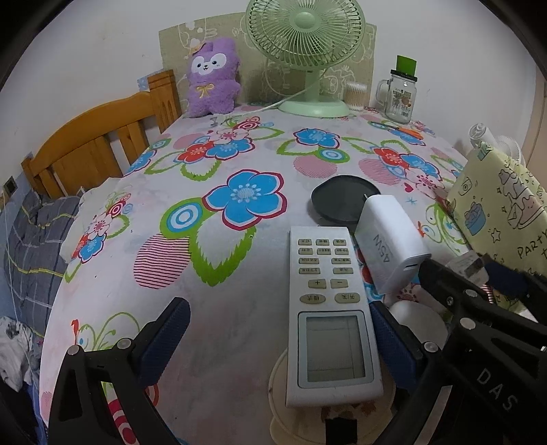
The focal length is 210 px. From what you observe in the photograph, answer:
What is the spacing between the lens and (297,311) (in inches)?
4.06

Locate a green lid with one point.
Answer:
[406, 65]

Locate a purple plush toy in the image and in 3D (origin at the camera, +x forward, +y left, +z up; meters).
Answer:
(212,82), at (0.366, 0.145, 0.357)

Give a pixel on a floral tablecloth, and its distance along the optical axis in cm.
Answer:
(239, 164), 25.1 cm

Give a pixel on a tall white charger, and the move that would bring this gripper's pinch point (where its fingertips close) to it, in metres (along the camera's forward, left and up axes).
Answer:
(390, 240), offset (-0.011, -0.073, 0.034)

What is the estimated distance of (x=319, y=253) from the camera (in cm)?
13.2

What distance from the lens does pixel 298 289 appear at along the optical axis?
0.372ft

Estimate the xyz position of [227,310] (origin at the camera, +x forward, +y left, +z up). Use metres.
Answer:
(0.132, 0.032, -0.048)

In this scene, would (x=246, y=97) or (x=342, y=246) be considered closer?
(x=342, y=246)

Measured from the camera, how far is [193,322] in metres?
0.13

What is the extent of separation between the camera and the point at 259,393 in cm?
9.7

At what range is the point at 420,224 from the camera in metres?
0.18

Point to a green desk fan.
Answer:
(304,45)

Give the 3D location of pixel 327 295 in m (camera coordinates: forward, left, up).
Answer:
(0.109, -0.028, -0.030)

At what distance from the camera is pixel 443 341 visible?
8.8cm

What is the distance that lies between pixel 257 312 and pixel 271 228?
0.242 ft

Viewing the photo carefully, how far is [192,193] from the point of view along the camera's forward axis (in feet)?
0.71

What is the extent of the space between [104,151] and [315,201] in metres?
0.76

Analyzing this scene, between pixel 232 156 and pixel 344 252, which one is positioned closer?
pixel 344 252

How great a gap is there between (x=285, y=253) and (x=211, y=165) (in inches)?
6.71

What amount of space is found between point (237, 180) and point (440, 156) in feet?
1.27

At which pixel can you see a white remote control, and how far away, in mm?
(328, 315), 100 mm

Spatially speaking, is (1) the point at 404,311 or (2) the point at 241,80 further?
(2) the point at 241,80
